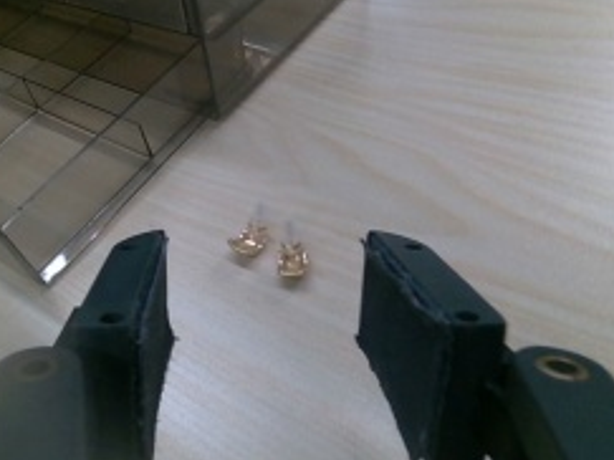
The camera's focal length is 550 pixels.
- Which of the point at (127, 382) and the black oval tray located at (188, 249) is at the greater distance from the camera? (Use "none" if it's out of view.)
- none
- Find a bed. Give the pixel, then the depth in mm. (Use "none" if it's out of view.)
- none
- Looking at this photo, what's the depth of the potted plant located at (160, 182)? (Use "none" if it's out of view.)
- none
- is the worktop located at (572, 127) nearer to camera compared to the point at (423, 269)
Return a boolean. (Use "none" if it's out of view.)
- false
